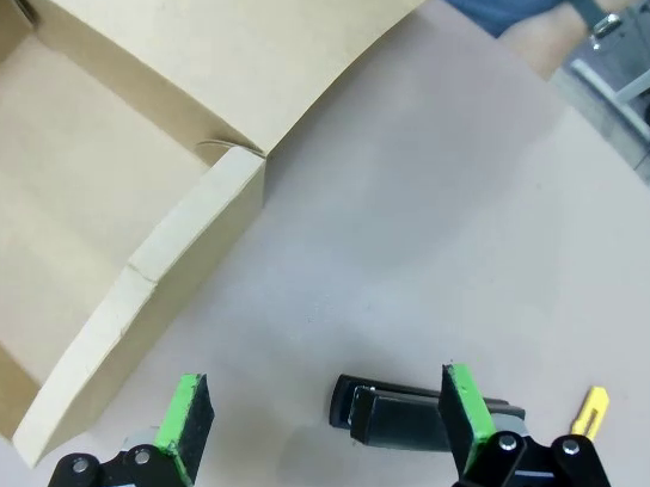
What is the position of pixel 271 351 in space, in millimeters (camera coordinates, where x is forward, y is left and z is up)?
(251, 31, -64)

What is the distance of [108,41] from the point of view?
185mm

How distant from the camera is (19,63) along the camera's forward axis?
25.4 centimetres

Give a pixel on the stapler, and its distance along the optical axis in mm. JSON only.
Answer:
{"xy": [424, 417], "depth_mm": 208}

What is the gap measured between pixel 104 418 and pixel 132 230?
12.0 cm

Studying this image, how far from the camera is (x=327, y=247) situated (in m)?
0.27

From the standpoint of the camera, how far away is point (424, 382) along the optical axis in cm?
26.1

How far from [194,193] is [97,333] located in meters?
0.07

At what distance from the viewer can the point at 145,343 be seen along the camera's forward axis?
21.8 cm

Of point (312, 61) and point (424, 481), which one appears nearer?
point (312, 61)

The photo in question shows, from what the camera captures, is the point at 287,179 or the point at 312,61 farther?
the point at 287,179

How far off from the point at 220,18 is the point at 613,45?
7.082 ft

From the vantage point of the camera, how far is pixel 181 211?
0.565ft

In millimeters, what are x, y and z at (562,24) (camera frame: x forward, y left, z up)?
(373, -256, 236)

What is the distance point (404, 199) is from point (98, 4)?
221 mm

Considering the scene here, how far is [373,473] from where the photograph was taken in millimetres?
246

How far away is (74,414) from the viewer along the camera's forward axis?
0.562 ft

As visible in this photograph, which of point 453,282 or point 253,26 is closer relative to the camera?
point 253,26
